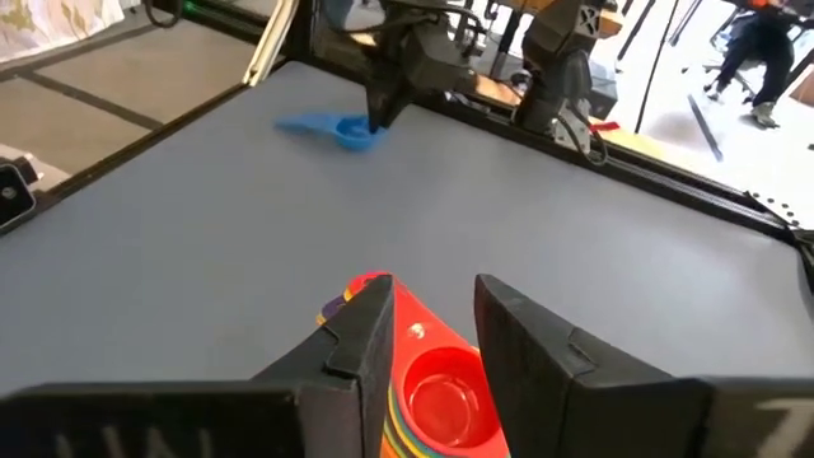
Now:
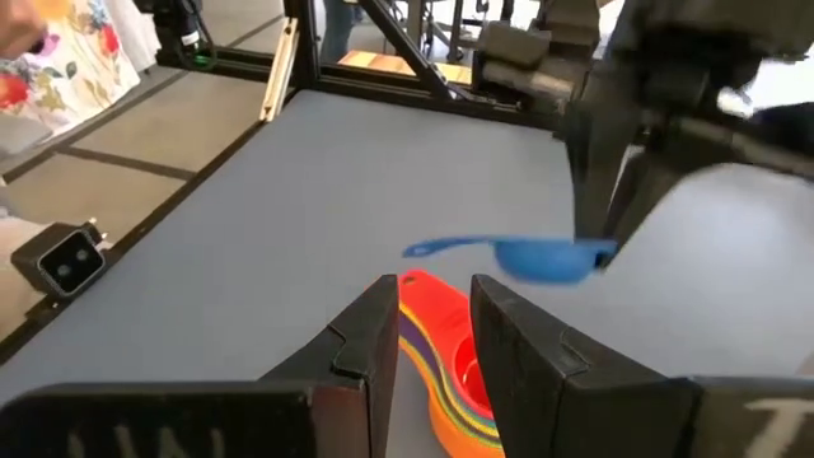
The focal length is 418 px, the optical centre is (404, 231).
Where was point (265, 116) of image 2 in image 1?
[248, 79]
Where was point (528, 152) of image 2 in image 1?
[513, 167]
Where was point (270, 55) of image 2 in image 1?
[265, 17]
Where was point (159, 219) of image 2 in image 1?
[110, 168]
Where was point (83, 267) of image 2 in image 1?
[7, 207]
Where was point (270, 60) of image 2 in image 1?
[264, 22]
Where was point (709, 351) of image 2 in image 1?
hidden
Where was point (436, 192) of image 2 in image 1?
[414, 192]
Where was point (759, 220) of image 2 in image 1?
[722, 276]
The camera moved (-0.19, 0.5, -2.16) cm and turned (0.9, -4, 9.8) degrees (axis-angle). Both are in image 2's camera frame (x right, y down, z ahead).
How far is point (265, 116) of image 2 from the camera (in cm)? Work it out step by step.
Same point in image 1: (248, 79)
Lens distortion: small
Without the rotation = (248, 79) rotated by (-0.9, 4, -9.8) degrees = (259, 115)
Disparity in x = 259 − 265 = -6 px, too small to triangulate
Depth by eye ≈ 65.0 cm
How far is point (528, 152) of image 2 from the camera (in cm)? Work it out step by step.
Same point in image 1: (513, 167)
Lens distortion: small
Without the rotation = (513, 167) rotated by (-0.9, 4, -9.8) degrees = (532, 152)
Disparity in x = 532 − 528 = 4 px, too small to triangulate
Depth by eye ≈ 59.0 cm
